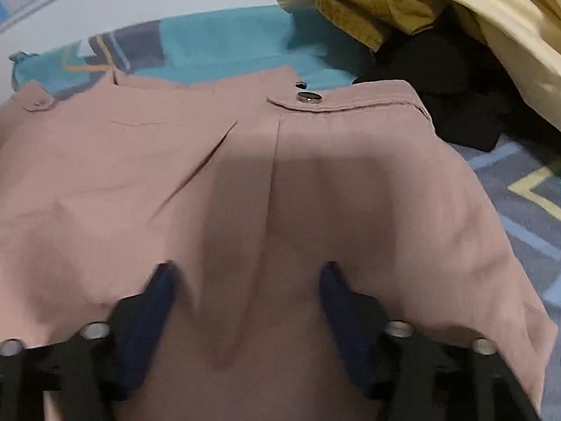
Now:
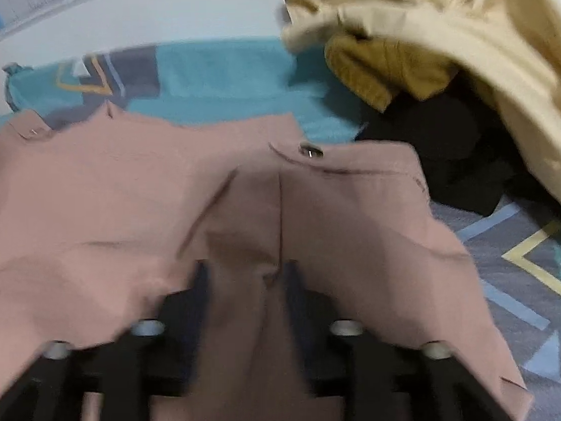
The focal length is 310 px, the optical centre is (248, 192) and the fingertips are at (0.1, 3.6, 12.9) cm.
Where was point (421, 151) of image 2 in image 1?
[416, 86]
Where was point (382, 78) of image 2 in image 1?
[371, 17]
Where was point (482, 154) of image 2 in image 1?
[476, 89]
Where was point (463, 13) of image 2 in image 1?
out of view
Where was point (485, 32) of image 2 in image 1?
out of view
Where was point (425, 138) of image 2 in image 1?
[419, 74]
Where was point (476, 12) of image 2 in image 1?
out of view
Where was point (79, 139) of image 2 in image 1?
[82, 105]
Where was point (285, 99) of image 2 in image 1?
[285, 57]
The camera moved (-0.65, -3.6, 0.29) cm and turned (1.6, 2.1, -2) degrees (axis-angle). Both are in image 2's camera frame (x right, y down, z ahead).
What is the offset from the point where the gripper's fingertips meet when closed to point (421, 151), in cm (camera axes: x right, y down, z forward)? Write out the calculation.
Match in image 1: (416, 86)
Lens distortion: too large to triangulate
Depth by eye ≈ 18.8 cm
Right of the camera ≈ 11.8 cm
Down from the camera ≈ -2.8 cm
From the fingertips = (right, down, depth) - fingertips = (11.8, -2.8, 18.8) - (0.1, 3.6, 12.9) = (11.7, -6.4, 5.9) cm
Between the fingers? no
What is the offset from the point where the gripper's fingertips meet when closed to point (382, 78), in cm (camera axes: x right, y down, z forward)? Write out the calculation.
Match in image 1: (371, 17)
Lens distortion: too large to triangulate
Depth by eye ≈ 17.6 cm
Right of the camera ≈ 8.6 cm
Down from the camera ≈ -7.2 cm
From the fingertips = (right, down, depth) - fingertips = (8.6, -7.2, 17.6) - (0.1, 3.6, 12.9) = (8.5, -10.8, 4.7) cm
Between the fingers? no
